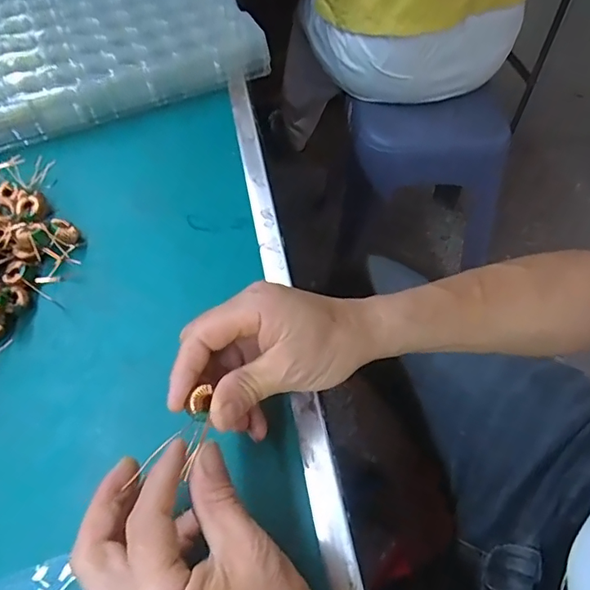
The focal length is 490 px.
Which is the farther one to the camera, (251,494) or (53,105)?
(53,105)

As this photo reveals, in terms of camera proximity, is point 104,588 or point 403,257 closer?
point 104,588

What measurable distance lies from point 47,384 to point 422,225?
105.7cm

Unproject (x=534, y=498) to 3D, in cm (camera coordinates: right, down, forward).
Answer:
(20.7, 17.6, 40.5)

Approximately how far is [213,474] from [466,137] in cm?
80.5

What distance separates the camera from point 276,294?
0.957 ft

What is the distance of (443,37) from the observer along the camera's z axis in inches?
29.21

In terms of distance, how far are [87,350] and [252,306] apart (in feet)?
0.541

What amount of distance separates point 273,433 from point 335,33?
2.384 feet

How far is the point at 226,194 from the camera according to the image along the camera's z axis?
0.445 meters

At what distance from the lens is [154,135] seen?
493 millimetres

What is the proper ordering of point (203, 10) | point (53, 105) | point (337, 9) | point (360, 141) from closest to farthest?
point (53, 105) → point (203, 10) → point (337, 9) → point (360, 141)

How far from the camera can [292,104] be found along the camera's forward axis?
126.9 cm

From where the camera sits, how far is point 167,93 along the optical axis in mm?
502

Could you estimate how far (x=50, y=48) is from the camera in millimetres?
519

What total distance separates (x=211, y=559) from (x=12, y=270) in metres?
0.282

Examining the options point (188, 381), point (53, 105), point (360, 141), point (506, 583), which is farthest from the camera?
point (360, 141)

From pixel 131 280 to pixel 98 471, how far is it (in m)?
0.146

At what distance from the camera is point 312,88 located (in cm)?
119.0

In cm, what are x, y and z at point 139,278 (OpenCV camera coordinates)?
(-12.4, -1.3, 40.8)

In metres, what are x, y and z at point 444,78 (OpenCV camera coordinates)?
(0.254, -0.367, 0.822)

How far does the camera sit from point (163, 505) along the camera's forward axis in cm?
23.6

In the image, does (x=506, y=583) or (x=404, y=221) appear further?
(x=404, y=221)
